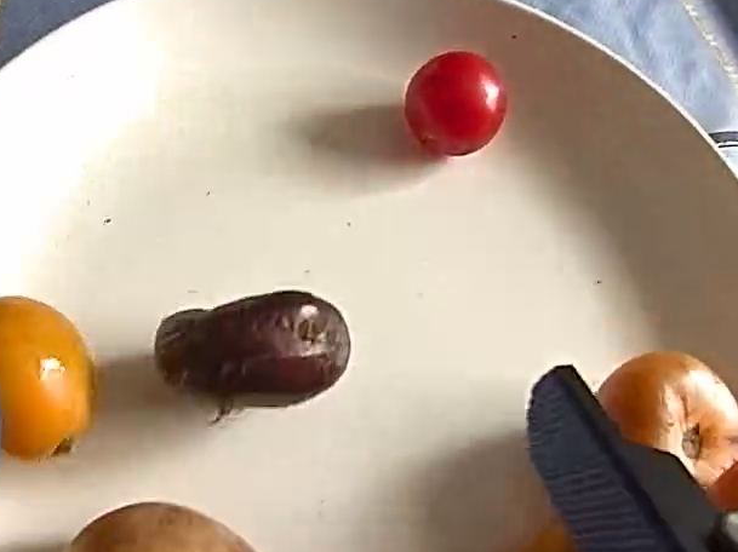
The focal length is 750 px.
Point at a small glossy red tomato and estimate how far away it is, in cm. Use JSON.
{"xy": [453, 99], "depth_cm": 21.6}
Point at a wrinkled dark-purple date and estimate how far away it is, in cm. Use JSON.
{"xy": [249, 360], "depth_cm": 16.0}
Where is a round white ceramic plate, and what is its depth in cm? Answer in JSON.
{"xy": [152, 62], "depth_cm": 22.3}
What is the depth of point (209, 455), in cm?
17.4
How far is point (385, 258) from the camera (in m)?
0.213
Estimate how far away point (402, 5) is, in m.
0.242
